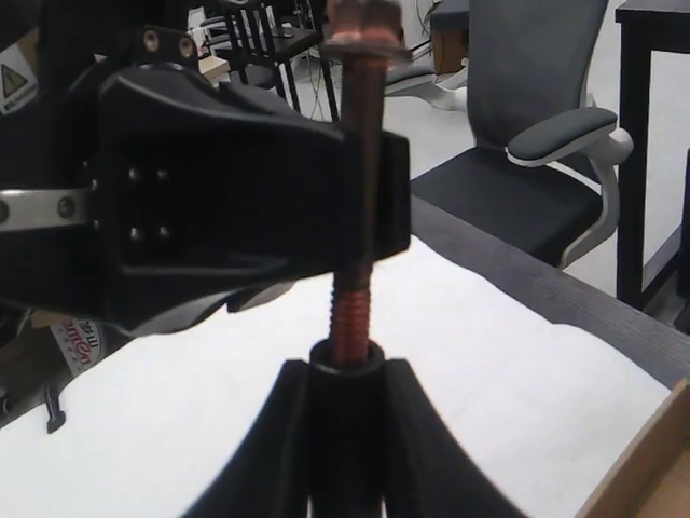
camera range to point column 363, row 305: 0.11 m.
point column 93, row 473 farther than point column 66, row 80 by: 0.29 m.
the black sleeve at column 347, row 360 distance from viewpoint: 0.11 m.
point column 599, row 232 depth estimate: 1.06 m.
